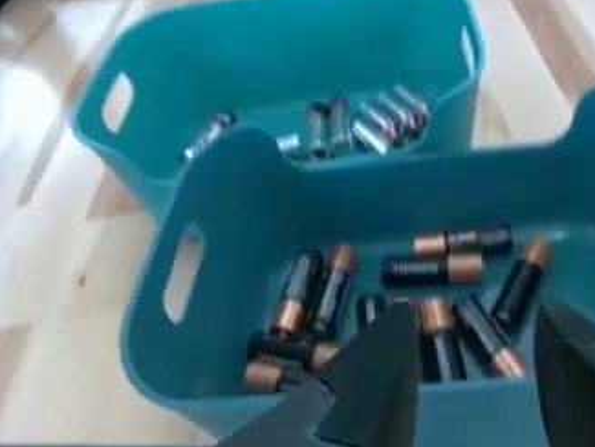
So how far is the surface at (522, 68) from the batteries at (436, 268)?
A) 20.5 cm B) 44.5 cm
A
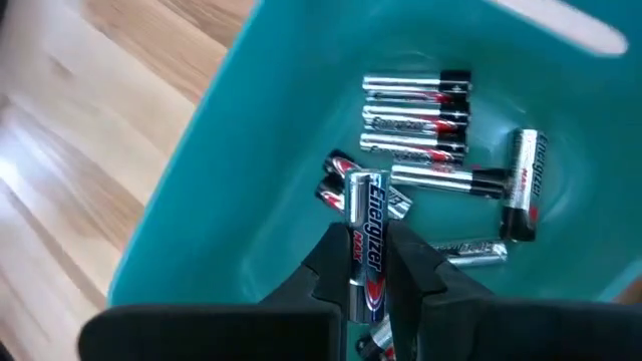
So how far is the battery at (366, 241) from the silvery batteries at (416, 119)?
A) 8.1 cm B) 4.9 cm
A
